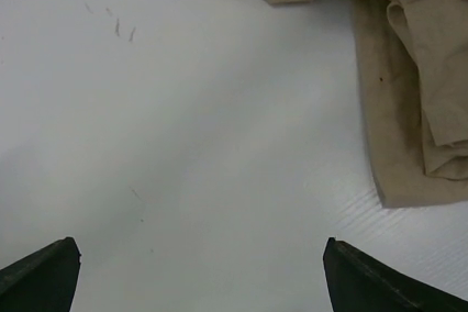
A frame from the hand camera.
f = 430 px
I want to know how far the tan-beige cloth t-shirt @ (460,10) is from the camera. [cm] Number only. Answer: 26.5
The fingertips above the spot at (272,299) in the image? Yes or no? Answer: Yes.
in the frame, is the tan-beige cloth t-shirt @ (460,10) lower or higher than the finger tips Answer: Higher.
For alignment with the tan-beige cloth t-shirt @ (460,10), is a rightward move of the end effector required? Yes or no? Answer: Yes.
